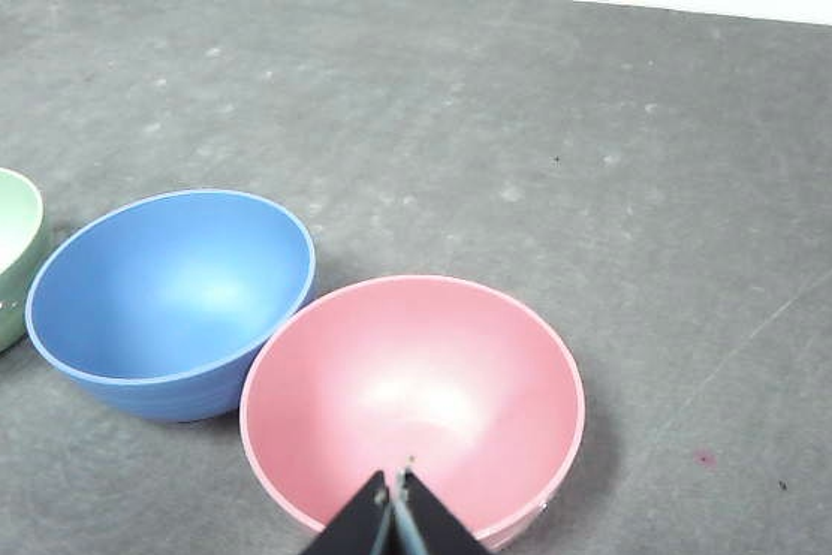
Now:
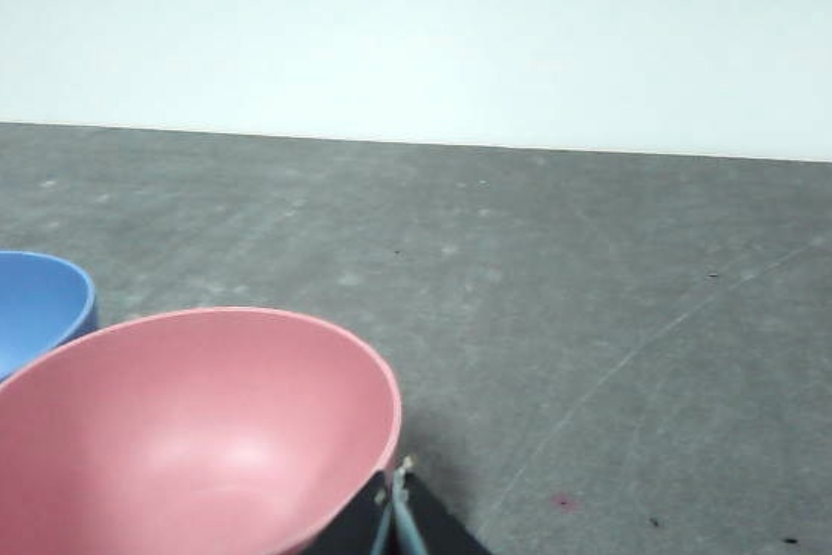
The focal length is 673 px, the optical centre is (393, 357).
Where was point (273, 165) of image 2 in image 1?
[427, 31]
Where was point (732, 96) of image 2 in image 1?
out of view
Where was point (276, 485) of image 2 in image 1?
[459, 421]
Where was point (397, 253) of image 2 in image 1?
[558, 161]
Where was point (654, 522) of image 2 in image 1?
[783, 486]
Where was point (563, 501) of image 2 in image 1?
[703, 458]
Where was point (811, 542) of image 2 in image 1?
out of view
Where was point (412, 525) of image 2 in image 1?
on the gripper
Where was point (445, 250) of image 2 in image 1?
[607, 159]
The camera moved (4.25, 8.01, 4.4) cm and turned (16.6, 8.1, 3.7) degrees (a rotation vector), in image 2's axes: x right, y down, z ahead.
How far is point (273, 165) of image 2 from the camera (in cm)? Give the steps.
Match in image 1: (427, 31)
Lens distortion: small
Corrected for the turn = (427, 31) rotated by (-16.6, -8.1, -3.7) degrees = (319, 248)
Disparity in y = 248 - 165 = 83 px
Pixels from centre = 248 - 357 = -109 px
Depth = (focal length · move down - pixels from centre · move ahead) / disparity = (673 · 8.01 - (-109) · 4.4) / 83 = (5390.73 - (-479.6)) / 83 = 5870.33 / 83 = 70.7 cm
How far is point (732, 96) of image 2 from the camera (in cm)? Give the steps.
Match in image 1: out of view, so can't triangulate
Depth by eye ≈ 67.7 cm
